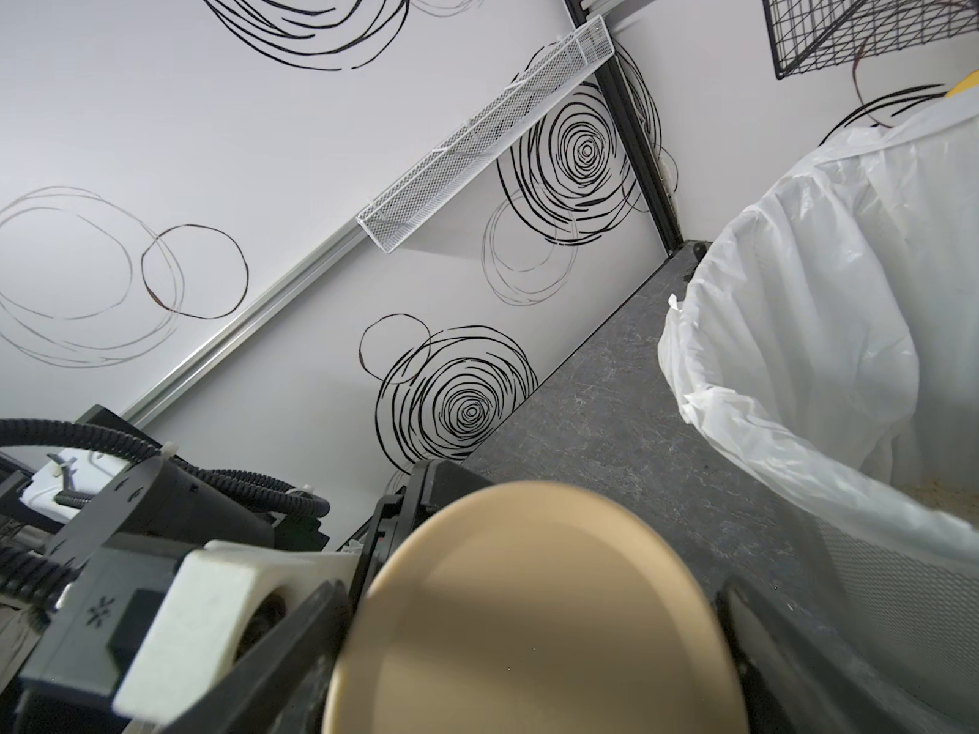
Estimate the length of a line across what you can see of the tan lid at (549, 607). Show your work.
Physical size ~ 7.2 cm
Edge pixels: (360, 607), (710, 607)
Size in the image = 710 - 360 = 350 px
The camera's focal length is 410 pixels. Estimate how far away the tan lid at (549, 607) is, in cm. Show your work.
Distance = focal length * physical size / size in the image = 410 * 7.2 / 350 = 8.4 cm
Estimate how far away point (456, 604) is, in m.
0.09
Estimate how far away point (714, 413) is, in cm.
18.5
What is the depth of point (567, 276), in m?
0.81
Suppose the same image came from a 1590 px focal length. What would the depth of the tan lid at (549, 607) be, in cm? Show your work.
Distance = focal length * physical size / size in the image = 1590 * 7.2 / 350 = 32.7 cm
